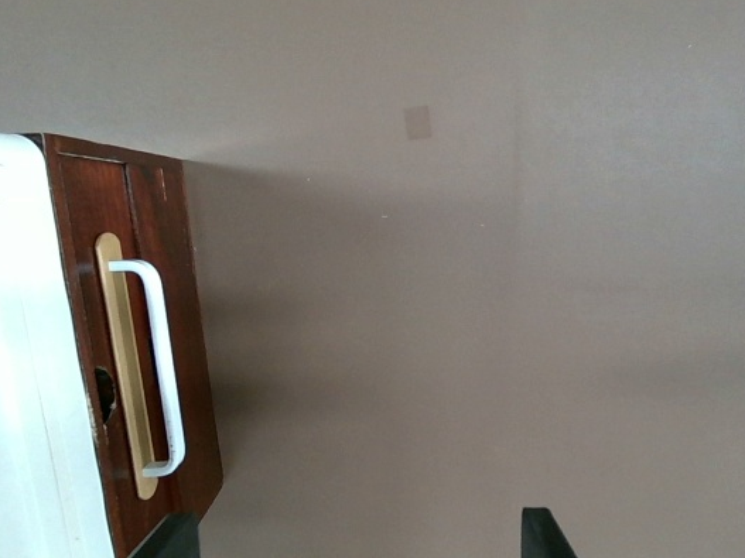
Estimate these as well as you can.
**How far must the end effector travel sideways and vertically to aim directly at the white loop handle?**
left: 0.172 meters, up: 0.049 meters

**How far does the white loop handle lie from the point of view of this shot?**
around 0.396 meters

